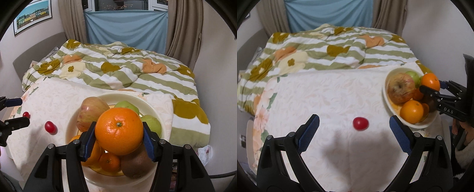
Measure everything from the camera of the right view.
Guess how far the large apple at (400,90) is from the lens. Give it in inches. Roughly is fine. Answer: approx. 7 inches
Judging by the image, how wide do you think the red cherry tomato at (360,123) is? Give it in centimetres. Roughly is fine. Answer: approx. 4 centimetres
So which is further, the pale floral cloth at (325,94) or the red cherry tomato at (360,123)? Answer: the pale floral cloth
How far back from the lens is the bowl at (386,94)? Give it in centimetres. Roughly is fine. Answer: approx. 21 centimetres
